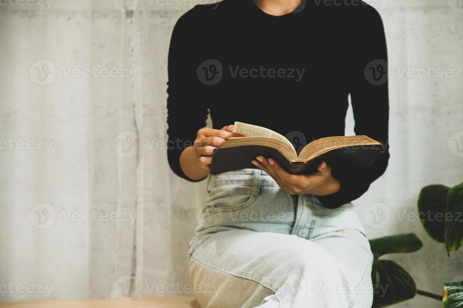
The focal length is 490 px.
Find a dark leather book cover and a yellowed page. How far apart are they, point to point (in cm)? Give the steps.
Dark leather book cover: at (309, 167), depth ≈ 93.8 cm
Yellowed page: at (259, 132), depth ≈ 89.8 cm
Offset in the image plane ≈ 11.9 cm
Depth offset = 93.8 - 89.8 = 4.0 cm
Total distance = √(offset in the image plane² + depth offset²) = √(11.9² + 4.0²) = 12.6 cm
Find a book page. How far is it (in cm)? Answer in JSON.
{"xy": [333, 145], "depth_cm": 88.1}
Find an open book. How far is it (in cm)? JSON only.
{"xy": [288, 154], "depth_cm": 88.2}
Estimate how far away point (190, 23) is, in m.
1.24
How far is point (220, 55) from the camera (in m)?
1.20
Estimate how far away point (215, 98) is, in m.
1.20
